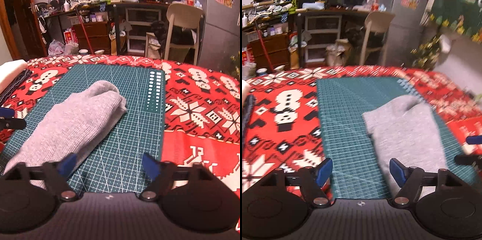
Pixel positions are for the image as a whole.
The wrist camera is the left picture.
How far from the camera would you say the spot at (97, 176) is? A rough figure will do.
Close to 0.18m.
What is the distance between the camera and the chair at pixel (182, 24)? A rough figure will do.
Roughly 0.72m from the viewpoint.
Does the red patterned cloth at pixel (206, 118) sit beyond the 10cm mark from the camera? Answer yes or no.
yes
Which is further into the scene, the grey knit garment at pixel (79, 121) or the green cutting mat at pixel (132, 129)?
The green cutting mat is further.
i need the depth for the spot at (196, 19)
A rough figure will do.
The camera is 0.69m from the spot at (196, 19).
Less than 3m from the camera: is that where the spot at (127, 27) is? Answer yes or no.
yes
